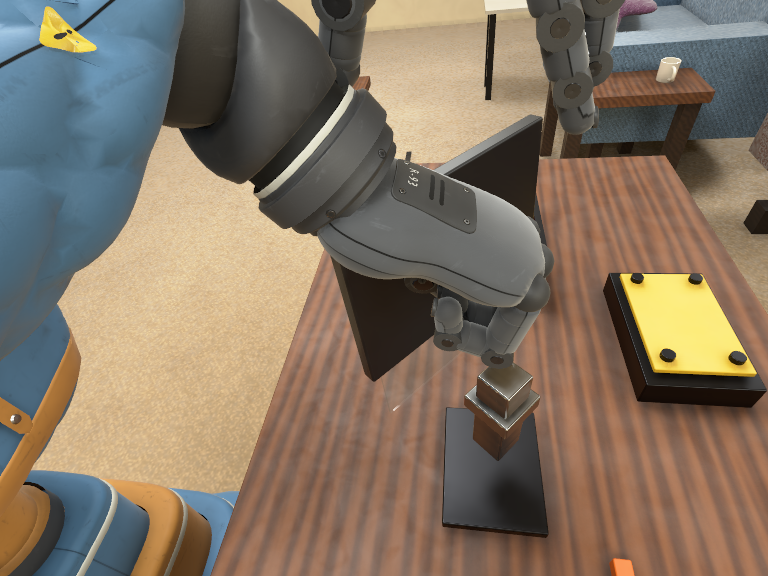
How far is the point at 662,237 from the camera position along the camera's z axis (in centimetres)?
76.4

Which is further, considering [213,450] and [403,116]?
[403,116]

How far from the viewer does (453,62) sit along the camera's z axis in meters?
3.724

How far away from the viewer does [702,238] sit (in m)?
0.751

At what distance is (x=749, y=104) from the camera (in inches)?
74.41

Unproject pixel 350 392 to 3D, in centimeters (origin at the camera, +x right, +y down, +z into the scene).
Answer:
(-4.7, 14.6, 60.9)

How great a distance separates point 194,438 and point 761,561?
1456mm

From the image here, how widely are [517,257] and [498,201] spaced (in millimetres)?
37

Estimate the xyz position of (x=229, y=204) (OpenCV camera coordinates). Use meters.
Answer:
(-0.882, -0.477, 2.481)

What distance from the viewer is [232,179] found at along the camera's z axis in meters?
0.169

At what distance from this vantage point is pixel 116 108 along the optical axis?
104 millimetres

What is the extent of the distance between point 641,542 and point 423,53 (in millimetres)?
4271

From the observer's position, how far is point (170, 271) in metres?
2.104

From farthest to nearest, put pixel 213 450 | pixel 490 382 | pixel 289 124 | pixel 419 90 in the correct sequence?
1. pixel 419 90
2. pixel 213 450
3. pixel 490 382
4. pixel 289 124

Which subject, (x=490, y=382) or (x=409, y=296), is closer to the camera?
(x=409, y=296)

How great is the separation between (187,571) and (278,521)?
34.1cm

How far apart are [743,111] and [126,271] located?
2944mm

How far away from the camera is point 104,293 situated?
204.0 centimetres

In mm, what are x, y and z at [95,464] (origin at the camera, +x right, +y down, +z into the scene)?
(-946, 579, 1425)

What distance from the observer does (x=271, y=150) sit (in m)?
0.150

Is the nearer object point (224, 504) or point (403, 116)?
point (224, 504)

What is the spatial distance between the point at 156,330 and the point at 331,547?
1633 millimetres

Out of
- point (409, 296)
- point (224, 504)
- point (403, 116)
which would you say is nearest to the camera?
point (409, 296)
